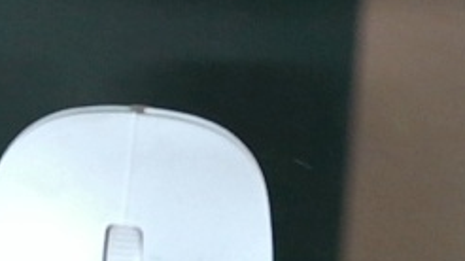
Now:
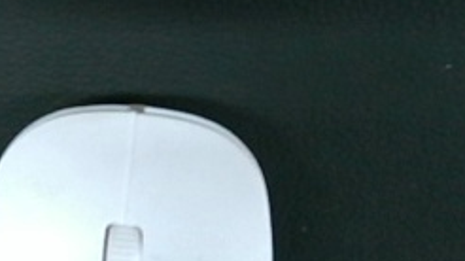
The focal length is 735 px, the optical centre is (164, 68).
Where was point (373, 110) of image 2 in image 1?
out of view
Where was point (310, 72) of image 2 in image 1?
out of view
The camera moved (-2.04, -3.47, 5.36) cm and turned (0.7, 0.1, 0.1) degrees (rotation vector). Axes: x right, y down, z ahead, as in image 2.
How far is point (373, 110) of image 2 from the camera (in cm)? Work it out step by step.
Same point in image 1: out of view, so can't triangulate
Estimated depth ≈ 15.7 cm
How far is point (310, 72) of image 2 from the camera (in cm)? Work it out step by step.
Same point in image 1: out of view, so can't triangulate
Estimated depth ≈ 15.5 cm
